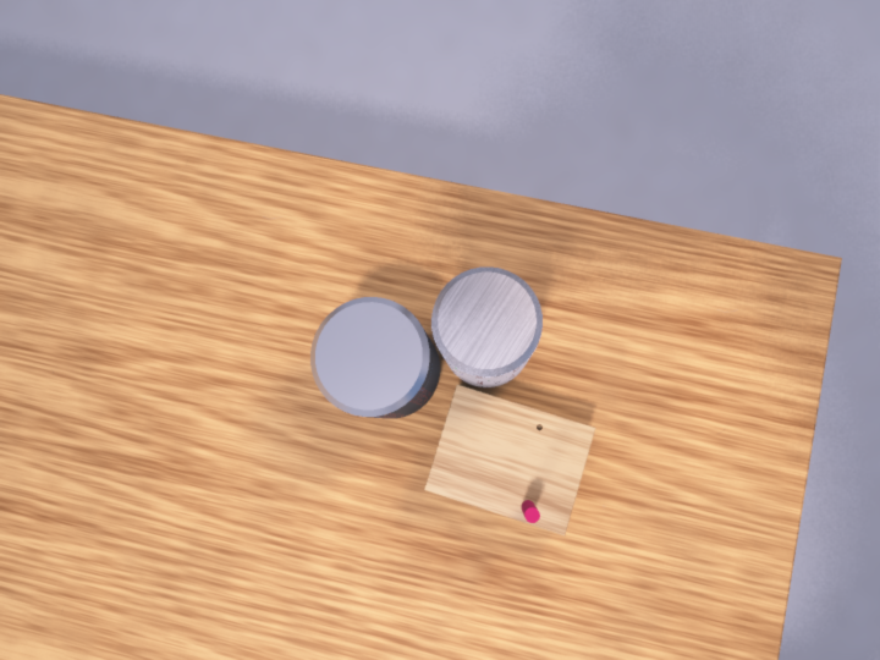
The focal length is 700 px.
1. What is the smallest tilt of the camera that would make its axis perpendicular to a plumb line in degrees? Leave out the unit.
81
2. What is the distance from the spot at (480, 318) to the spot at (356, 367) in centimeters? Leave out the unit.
8.2
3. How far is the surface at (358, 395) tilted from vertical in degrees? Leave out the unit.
90
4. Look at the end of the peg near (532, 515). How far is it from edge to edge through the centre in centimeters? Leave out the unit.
0.9
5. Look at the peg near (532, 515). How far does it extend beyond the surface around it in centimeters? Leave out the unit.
4.4
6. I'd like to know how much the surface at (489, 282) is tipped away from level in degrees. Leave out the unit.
0
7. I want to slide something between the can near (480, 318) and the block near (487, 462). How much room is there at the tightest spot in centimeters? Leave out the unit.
0.5
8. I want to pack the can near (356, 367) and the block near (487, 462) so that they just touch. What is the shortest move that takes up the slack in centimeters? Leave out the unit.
1.6
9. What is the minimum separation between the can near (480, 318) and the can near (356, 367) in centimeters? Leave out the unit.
0.4
